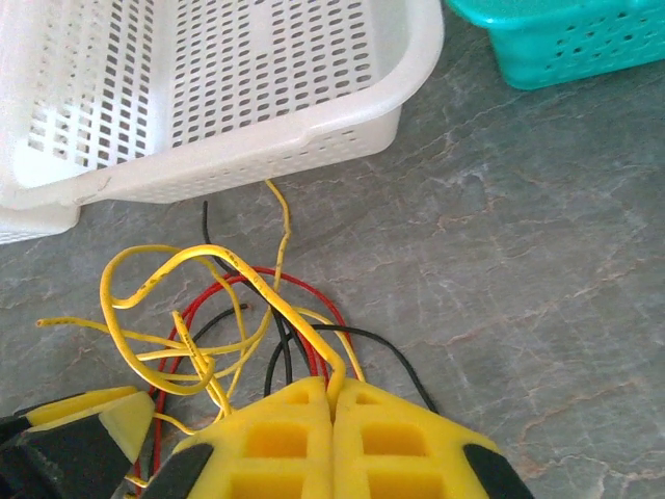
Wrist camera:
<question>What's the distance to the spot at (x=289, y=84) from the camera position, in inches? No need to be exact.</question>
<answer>roughly 12 in</answer>
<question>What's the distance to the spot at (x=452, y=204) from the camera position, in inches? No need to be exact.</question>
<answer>roughly 10 in</answer>
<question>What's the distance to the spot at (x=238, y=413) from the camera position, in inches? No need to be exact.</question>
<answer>roughly 3 in</answer>
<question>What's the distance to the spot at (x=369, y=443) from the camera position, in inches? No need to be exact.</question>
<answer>roughly 3 in</answer>
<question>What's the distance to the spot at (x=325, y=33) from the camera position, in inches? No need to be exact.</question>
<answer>roughly 12 in</answer>
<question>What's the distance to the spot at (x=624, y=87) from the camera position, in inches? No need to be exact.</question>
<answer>roughly 9 in</answer>
